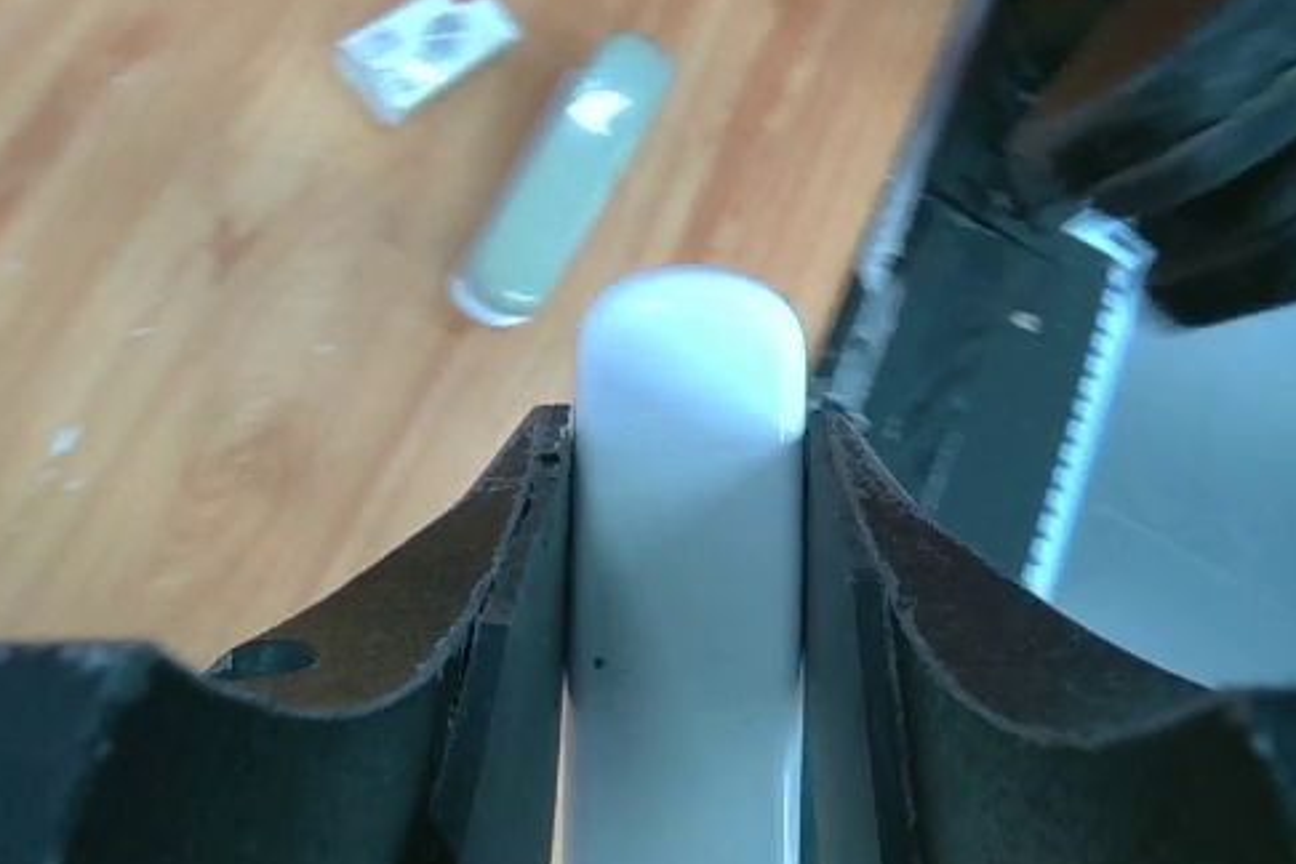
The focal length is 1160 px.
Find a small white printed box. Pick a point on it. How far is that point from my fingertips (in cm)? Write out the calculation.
Where the fingertips would meet: at (692, 431), depth ≈ 14.9 cm
Small white printed box: at (444, 33), depth ≈ 39.4 cm
Forward = object depth − fingertip depth = 39.4 − 14.9 = 24.5 cm
Right of the fingertips ≈ -8.7 cm
Down from the fingertips ≈ -10.7 cm
Distance = √(forward² + right² + down²) = √(24.5² + (-8.7)² + (-10.7)²) = 28.1 cm
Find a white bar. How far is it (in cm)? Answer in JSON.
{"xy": [694, 345], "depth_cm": 12.5}
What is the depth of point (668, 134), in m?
0.443
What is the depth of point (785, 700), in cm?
12.9
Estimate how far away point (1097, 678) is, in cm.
7.1
